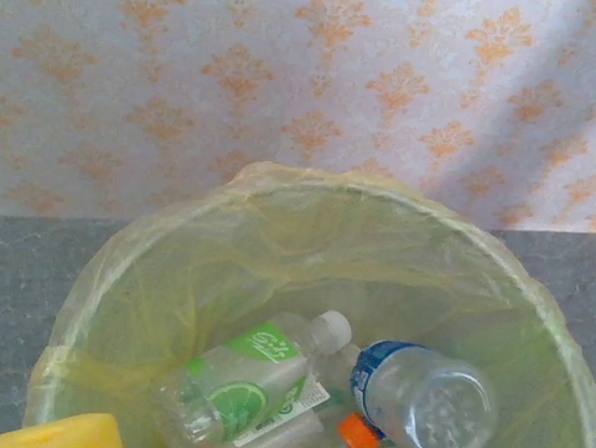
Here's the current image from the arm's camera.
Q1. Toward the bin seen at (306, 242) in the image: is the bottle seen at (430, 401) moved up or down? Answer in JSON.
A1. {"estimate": "up"}

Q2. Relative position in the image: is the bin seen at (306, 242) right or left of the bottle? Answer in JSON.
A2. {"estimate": "left"}

